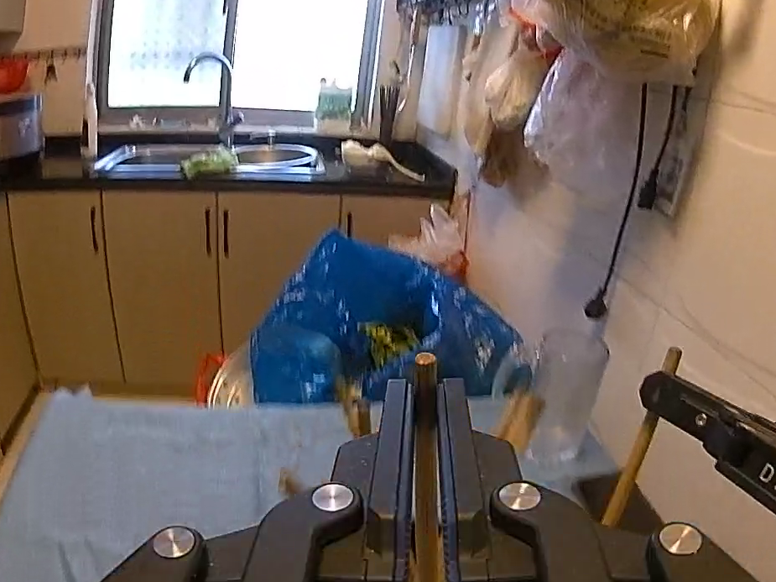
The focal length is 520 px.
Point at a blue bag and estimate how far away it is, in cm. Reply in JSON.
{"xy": [346, 314], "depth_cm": 89.7}
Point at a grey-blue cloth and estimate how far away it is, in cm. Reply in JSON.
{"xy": [161, 473], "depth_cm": 46.6}
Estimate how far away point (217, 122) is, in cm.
184.5
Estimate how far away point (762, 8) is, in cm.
47.3
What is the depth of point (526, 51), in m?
0.932
